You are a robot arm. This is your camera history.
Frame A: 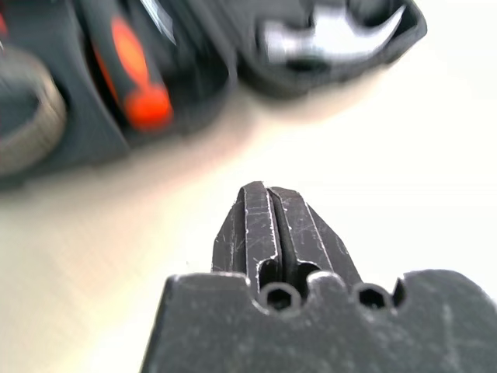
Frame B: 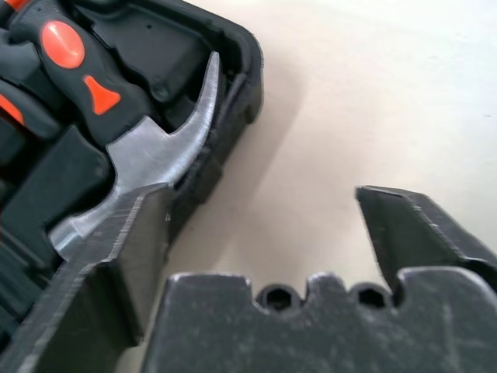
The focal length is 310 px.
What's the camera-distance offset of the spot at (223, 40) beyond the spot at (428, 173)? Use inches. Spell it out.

One inch

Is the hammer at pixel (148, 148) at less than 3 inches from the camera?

No

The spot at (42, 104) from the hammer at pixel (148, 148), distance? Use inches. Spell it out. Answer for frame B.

Three inches

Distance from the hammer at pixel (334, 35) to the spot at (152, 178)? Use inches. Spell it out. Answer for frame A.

Five inches

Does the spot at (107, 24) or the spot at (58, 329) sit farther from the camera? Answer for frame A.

The spot at (107, 24)

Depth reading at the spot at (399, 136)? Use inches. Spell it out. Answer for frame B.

Five inches

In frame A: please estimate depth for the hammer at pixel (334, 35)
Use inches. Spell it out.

Seven inches

